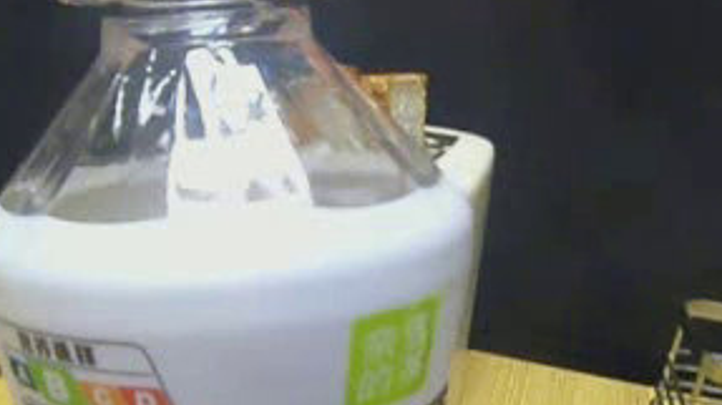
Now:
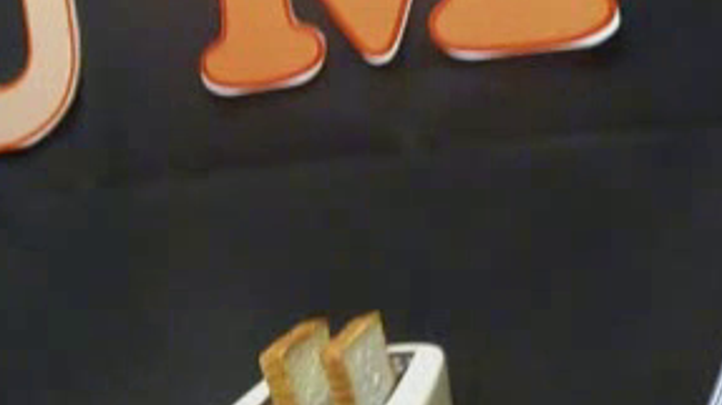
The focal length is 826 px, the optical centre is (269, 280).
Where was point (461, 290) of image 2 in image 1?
[522, 95]
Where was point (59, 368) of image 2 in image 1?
[5, 116]
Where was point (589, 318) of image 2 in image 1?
[652, 169]
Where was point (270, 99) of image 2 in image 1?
out of view
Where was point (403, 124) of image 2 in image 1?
out of view
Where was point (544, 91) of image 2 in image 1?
out of view
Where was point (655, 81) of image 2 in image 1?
out of view
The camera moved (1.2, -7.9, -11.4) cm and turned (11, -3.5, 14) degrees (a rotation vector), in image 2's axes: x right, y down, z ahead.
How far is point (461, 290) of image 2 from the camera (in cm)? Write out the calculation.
In image 1: (522, 95)
Lens distortion: too large to triangulate
Estimated depth ≈ 60.8 cm
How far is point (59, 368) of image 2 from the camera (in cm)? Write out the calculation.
In image 1: (5, 116)
Lens distortion: too large to triangulate
Estimated depth ≈ 81.8 cm
